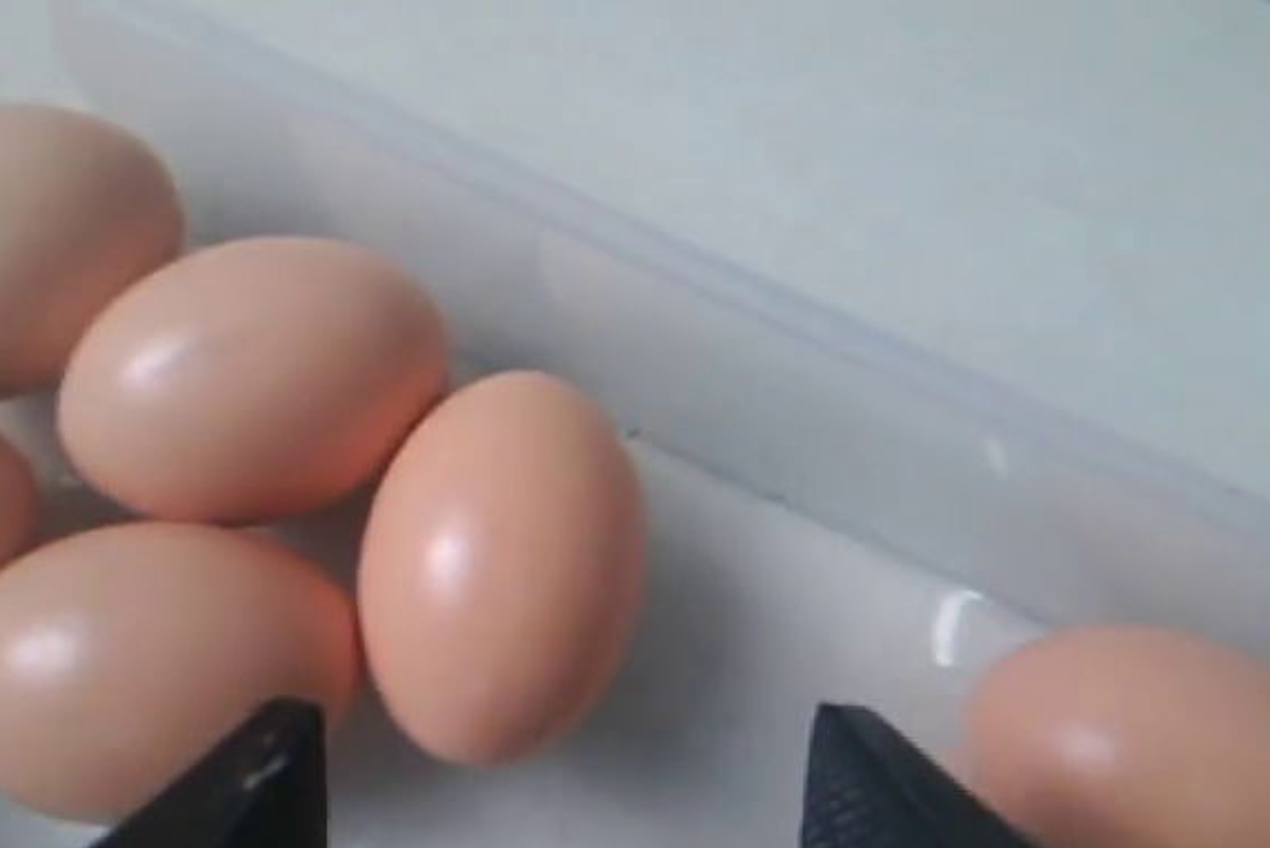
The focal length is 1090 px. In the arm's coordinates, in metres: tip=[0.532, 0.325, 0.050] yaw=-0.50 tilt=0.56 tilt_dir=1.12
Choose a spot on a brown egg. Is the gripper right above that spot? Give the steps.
Brown egg: pixel (123, 646)
Going straight down, the gripper lands at: (576, 756)
Offset right in the image ~ -0.059 m
Offset up in the image ~ 0.016 m
Image right, in the arm's axes = (cos(yaw), sin(yaw)) = (cos(-0.50), sin(-0.50)) = (0.878, -0.479)
Image up, in the arm's axes = (-sin(yaw), cos(yaw)) = (0.479, 0.878)
Move = offset right * image right + offset up * image up = -0.059 * (0.878, -0.479) + 0.016 * (0.479, 0.878) = (-0.044, 0.042) m
Target = tip + move = (0.532, 0.325) + (-0.044, 0.042) = (0.488, 0.367) m
Distance to move = sqrt((-0.044)**2 + 0.042**2) = 0.061 m
Lined up (within 0.02 m)? 0.061 >= 0.02, so no
